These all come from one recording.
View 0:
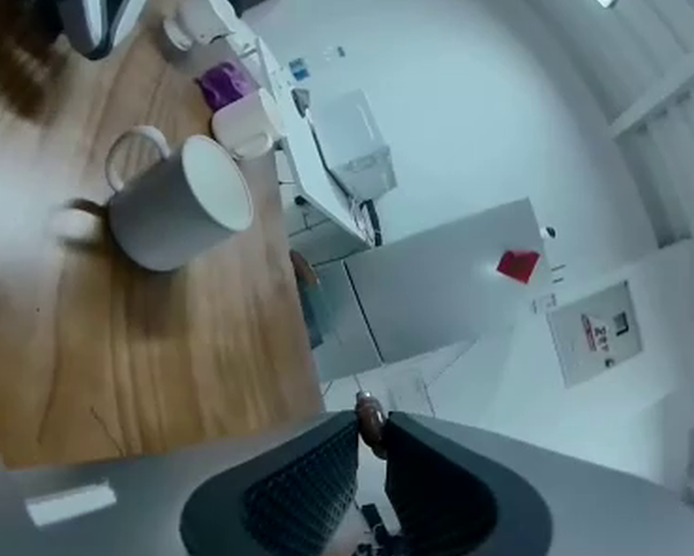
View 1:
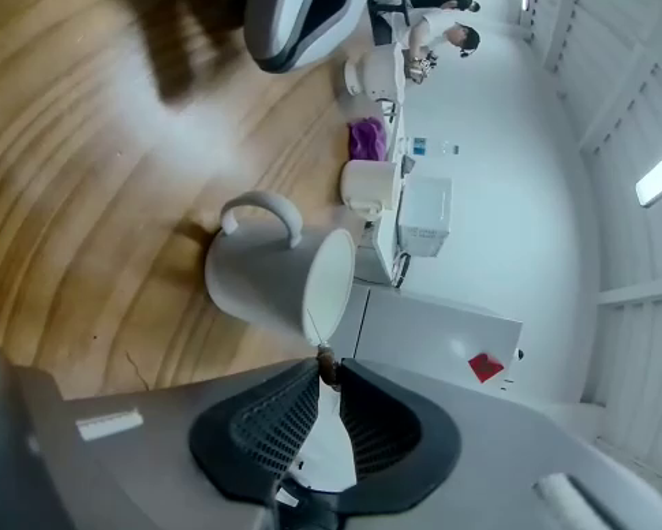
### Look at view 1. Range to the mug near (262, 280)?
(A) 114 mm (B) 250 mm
(A) 114 mm

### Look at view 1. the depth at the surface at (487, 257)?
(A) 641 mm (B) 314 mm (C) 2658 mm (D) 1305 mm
(D) 1305 mm

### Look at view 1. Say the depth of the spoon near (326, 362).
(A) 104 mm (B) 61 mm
(A) 104 mm

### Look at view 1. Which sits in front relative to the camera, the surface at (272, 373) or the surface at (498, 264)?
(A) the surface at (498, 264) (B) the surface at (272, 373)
(B) the surface at (272, 373)

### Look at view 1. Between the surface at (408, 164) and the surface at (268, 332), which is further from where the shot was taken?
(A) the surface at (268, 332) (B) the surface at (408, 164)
(B) the surface at (408, 164)

